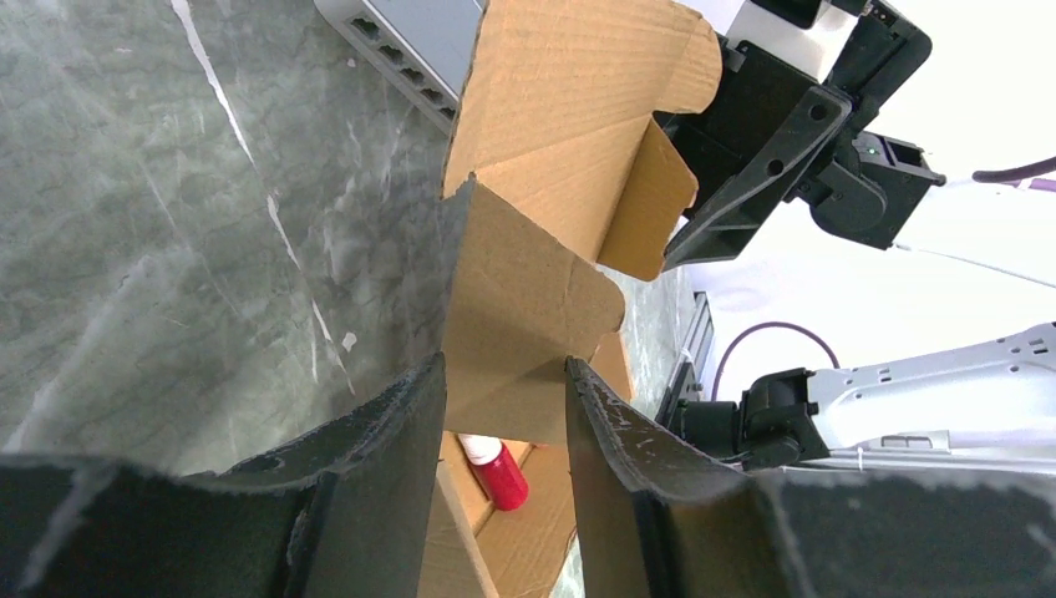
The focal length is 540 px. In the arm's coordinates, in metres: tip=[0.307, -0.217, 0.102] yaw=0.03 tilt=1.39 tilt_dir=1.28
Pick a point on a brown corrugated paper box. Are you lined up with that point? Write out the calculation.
Brown corrugated paper box: pixel (569, 173)
Going straight down, the gripper lands at: (467, 369)
Error right in the image ~ 0.031 m
Error up in the image ~ 0.075 m
Image right, in the arm's axes = (cos(yaw), sin(yaw)) = (cos(0.03), sin(0.03)) = (1.000, 0.030)
Image up, in the arm's axes = (-sin(yaw), cos(yaw)) = (-0.030, 1.000)
Move = error right * image right + error up * image up = 0.031 * (1.000, 0.030) + 0.075 * (-0.030, 1.000) = (0.029, 0.076) m
Goal = tip + move = (0.307, -0.217) + (0.029, 0.076) = (0.336, -0.141) m
Length of the move = sqrt(0.029**2 + 0.076**2) = 0.081 m
Lined up (within 0.02 m)? 0.081 >= 0.02, so no
